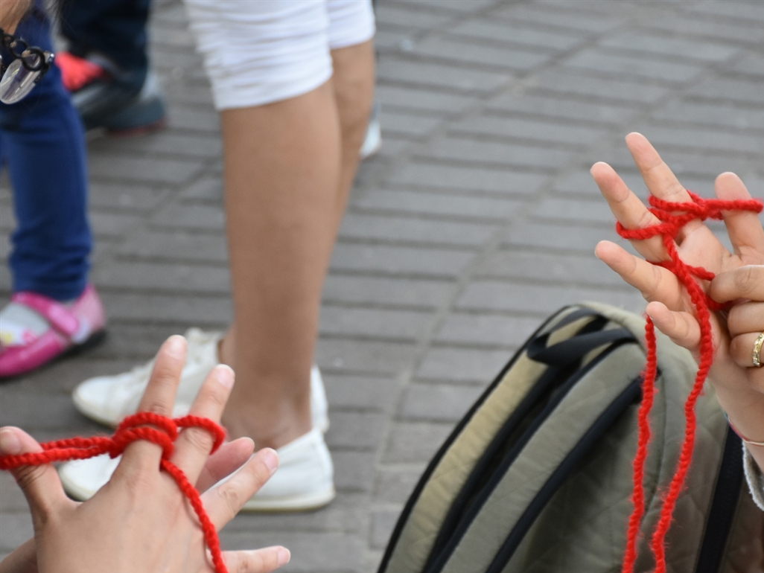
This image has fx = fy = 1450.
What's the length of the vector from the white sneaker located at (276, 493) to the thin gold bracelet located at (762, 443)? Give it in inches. 21.8 inches
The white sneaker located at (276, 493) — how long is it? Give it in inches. 10.0 inches
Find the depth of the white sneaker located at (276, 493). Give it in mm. 1350 millimetres
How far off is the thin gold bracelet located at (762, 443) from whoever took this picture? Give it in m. 0.950 metres
